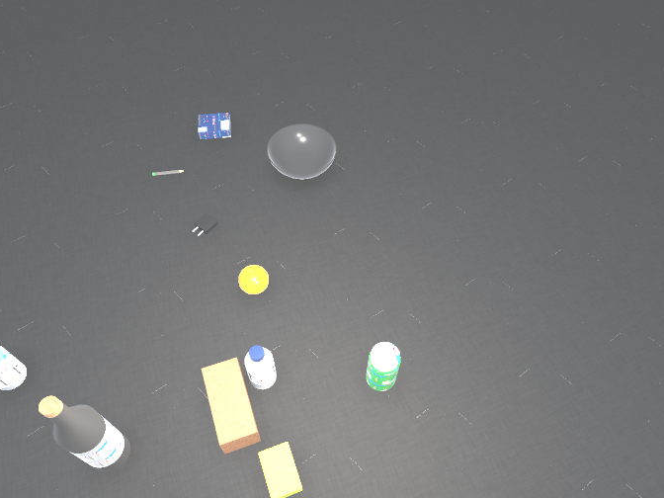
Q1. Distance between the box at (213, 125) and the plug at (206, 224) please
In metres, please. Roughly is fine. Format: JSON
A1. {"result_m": 0.3}

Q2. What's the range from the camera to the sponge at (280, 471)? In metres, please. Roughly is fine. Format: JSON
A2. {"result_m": 1.1}

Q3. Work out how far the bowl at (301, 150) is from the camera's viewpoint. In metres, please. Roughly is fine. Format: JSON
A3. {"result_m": 1.6}

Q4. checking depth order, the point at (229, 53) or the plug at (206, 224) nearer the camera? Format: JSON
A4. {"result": "plug at (206, 224)"}

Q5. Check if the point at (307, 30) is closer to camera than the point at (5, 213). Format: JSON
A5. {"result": false}

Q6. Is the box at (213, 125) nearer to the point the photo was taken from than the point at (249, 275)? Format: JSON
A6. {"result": false}

